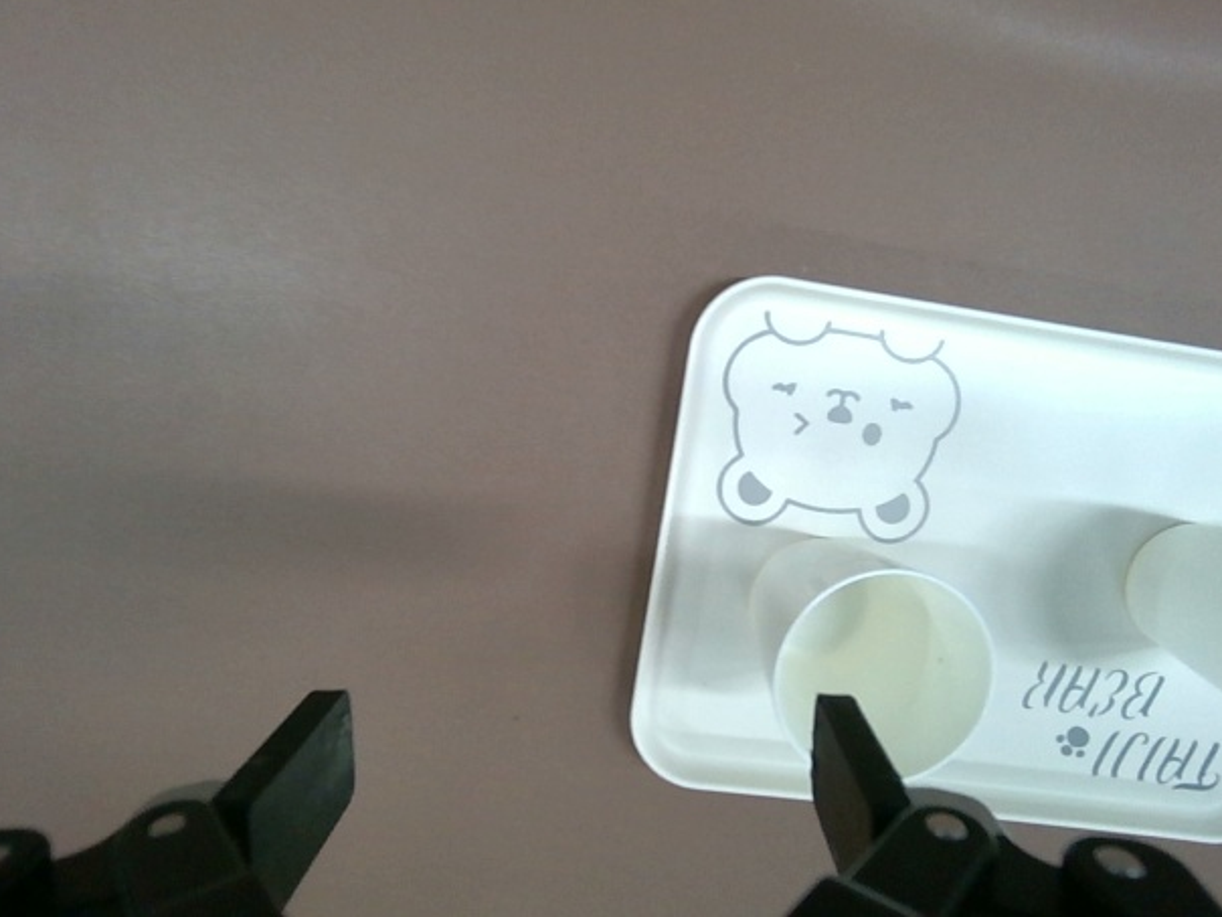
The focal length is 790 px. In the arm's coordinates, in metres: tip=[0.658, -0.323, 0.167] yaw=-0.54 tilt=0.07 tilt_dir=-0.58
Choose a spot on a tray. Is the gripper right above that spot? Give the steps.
Tray: pixel (1051, 446)
Going straight down, the gripper lands at: (579, 549)
Offset right in the picture: about 0.208 m
Offset up in the picture: about 0.038 m
Picture right, in the arm's axes = (cos(yaw), sin(yaw)) = (cos(-0.54), sin(-0.54)) = (0.858, -0.514)
Picture up, in the arm's axes = (-sin(yaw), cos(yaw)) = (0.514, 0.858)
Move = offset right * picture right + offset up * picture up = 0.208 * (0.858, -0.514) + 0.038 * (0.514, 0.858) = (0.198, -0.074) m
Target = tip + move = (0.658, -0.323) + (0.198, -0.074) = (0.856, -0.397) m
Distance to move = sqrt(0.198^2 + (-0.074)^2) = 0.211 m
Lined up (within 0.02 m)? 0.211 >= 0.02, so no
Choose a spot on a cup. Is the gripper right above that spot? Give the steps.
Cup: pixel (856, 624)
Going straight down, the gripper lands at: (579, 549)
Offset right in the picture: about 0.120 m
Offset up in the picture: about -0.038 m
Picture right, in the arm's axes = (cos(yaw), sin(yaw)) = (cos(-0.54), sin(-0.54)) = (0.858, -0.514)
Picture up, in the arm's axes = (-sin(yaw), cos(yaw)) = (0.514, 0.858)
Move = offset right * picture right + offset up * picture up = 0.120 * (0.858, -0.514) + (-0.038) * (0.514, 0.858) = (0.083, -0.094) m
Target = tip + move = (0.658, -0.323) + (0.083, -0.094) = (0.741, -0.417) m
Distance to move = sqrt(0.083^2 + (-0.094)^2) = 0.125 m
Lined up (within 0.02 m)? 0.125 >= 0.02, so no
